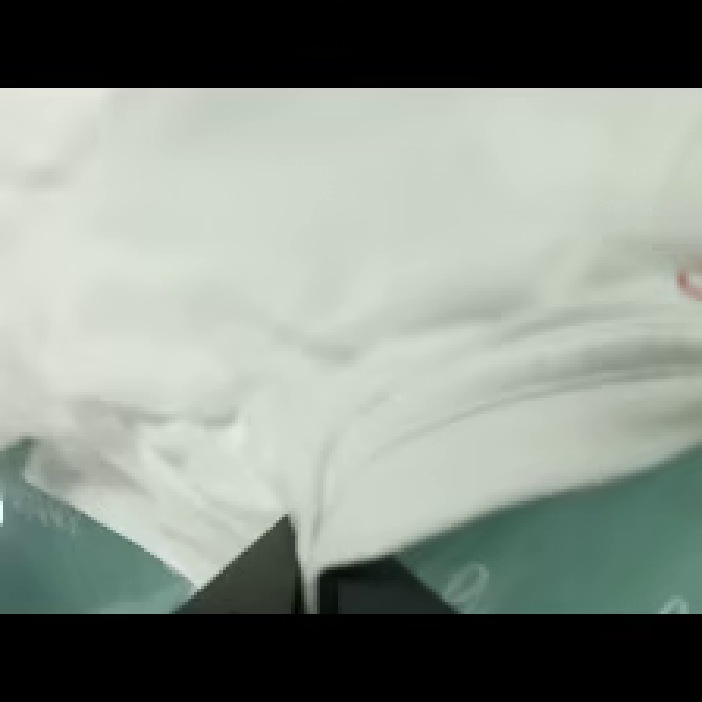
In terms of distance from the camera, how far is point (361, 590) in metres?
0.14

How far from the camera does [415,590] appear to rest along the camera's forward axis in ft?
0.46

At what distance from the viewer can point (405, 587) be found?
0.14 m
